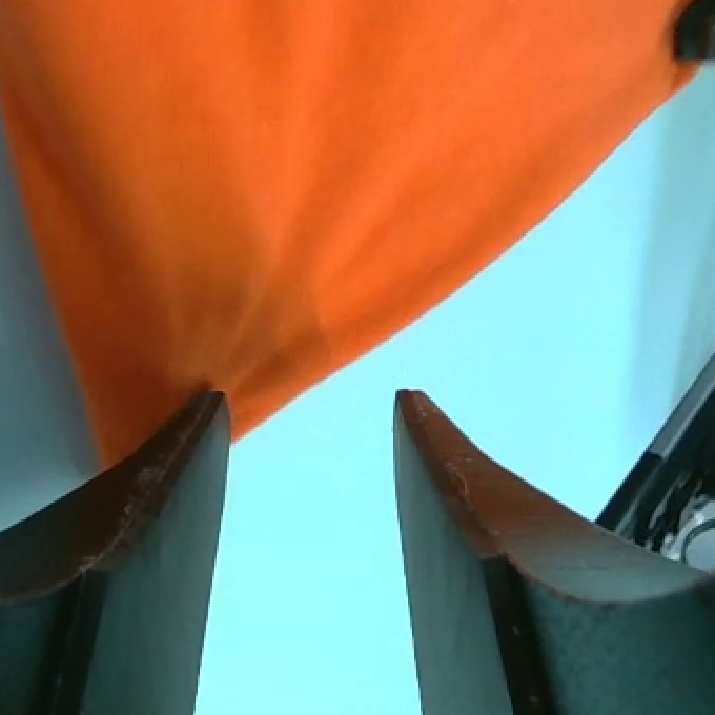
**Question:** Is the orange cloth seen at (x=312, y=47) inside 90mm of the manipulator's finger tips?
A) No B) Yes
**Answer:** B) Yes

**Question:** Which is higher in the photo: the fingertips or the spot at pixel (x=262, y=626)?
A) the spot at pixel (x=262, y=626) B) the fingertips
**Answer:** B) the fingertips

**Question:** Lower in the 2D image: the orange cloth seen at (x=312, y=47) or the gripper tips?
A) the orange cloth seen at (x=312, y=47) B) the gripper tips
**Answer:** B) the gripper tips

